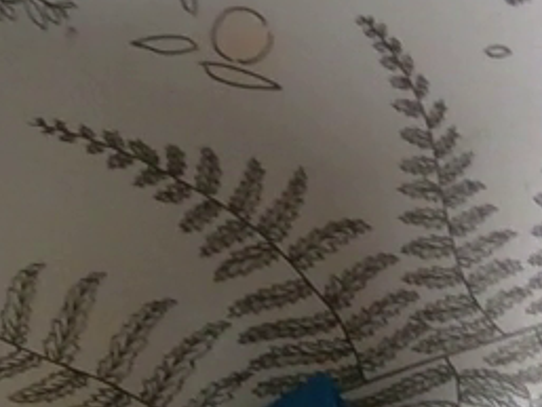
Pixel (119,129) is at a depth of 11 cm.
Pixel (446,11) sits 11 cm from the camera.
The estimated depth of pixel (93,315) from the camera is 11 cm.
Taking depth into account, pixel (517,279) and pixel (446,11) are 4 cm apart.
